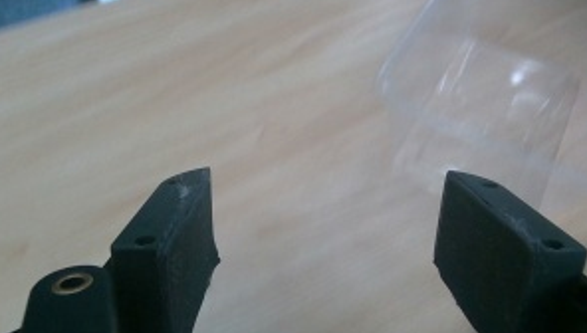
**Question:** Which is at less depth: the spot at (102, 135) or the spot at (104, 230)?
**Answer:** spot at (104, 230)

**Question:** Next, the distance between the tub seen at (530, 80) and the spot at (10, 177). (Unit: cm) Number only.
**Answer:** 33.0

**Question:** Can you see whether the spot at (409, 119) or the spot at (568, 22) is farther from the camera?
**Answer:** spot at (568, 22)

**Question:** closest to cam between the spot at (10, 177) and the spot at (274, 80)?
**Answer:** spot at (10, 177)

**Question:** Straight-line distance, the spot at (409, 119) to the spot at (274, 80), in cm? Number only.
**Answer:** 9.2

